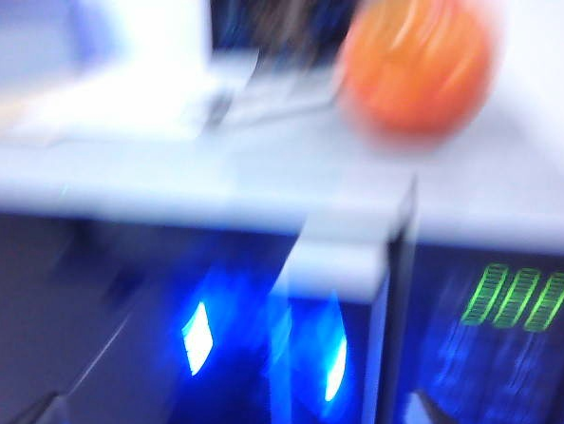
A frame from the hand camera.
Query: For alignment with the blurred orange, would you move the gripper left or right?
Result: right
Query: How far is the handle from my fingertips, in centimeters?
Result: 6.8 cm
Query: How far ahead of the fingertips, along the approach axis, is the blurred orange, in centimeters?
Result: 13.6 cm
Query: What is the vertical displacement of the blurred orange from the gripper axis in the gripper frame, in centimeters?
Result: up by 4.4 cm
